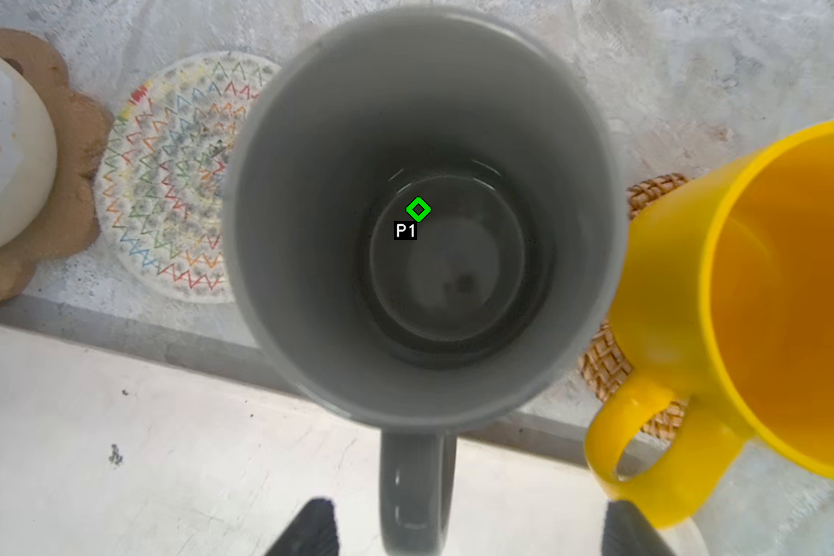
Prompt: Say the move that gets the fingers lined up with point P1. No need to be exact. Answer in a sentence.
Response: Aligning the claw with point P1 in the gripper's frame takes 19 mm left and 5 mm up.

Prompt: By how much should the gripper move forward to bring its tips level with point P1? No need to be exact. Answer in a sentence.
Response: Moving straight along its axis, the tool tip reaches the level of point P1 after 133 mm.

